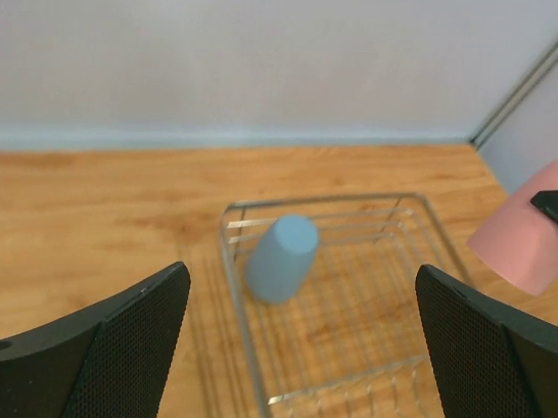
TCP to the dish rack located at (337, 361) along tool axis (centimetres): 11.5
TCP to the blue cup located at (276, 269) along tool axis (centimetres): 17.3
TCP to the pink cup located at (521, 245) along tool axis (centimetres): 11.3
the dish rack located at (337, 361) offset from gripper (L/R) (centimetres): 4.3 to the right
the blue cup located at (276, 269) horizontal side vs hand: left
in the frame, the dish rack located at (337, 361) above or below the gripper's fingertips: below
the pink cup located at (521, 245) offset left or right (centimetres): 17.7 to the right
